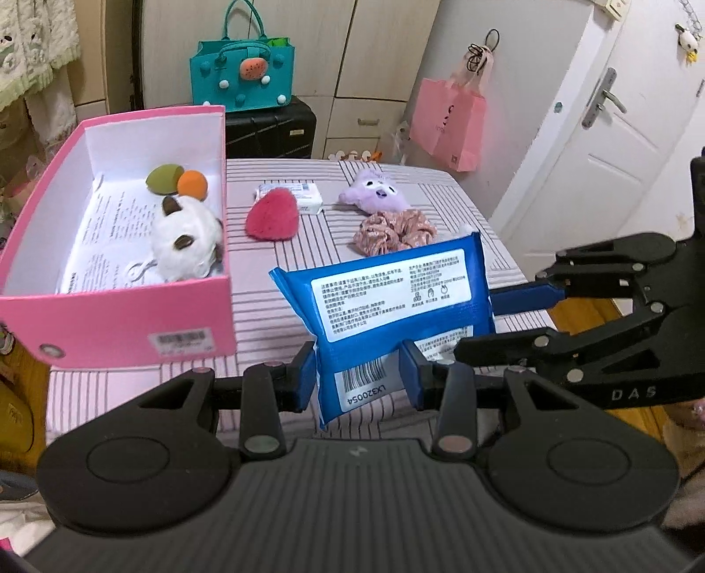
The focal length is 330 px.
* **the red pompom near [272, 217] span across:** 0.056 m
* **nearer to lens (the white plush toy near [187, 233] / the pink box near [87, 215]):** the white plush toy
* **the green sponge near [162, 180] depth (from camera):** 0.348 m
